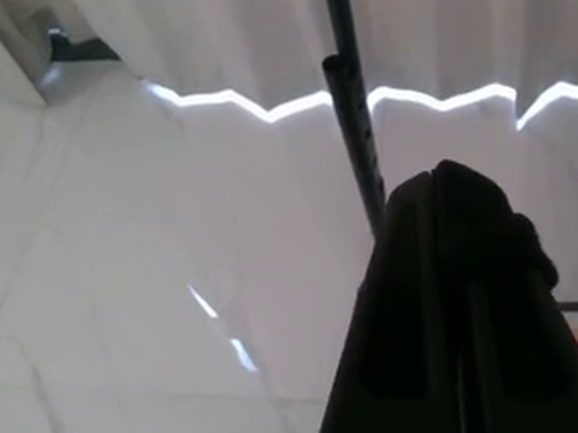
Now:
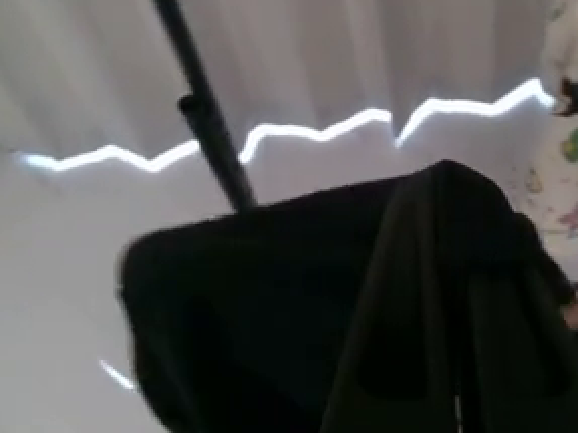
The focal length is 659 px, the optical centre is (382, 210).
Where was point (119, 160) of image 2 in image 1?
[236, 104]
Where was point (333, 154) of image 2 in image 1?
[451, 126]
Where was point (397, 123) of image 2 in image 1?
[522, 104]
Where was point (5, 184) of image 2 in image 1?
[130, 110]
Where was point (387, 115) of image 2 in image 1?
[512, 94]
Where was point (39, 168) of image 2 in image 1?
[162, 99]
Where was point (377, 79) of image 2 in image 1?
[510, 56]
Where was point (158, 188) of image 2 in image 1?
[271, 138]
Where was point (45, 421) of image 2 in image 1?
[140, 344]
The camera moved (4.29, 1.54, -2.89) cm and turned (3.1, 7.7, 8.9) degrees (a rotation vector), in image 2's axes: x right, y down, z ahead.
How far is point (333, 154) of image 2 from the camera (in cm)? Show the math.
In image 1: (451, 126)
Lens distortion: small
Without the rotation = (451, 126) rotated by (-3.1, -7.7, -8.9) degrees = (351, 159)
Parallax in x = 351 - 333 = 18 px
Pixels from centre = 351 - 382 = -31 px
Depth = (focal length * move right - pixels from centre * move ahead) / parallax = (659 * 4.29 - (-31) * (-2.89)) / 18 = (2827.11 - 89.59) / 18 = 2737.52 / 18 = 152.1 cm
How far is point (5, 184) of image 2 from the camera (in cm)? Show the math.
In image 1: (130, 110)
Lens distortion: small
Without the rotation = (130, 110) rotated by (-3.1, -7.7, -8.9) degrees = (14, 190)
Parallax in x = 14 - 5 = 9 px, too small to triangulate
Depth ≈ 149.5 cm
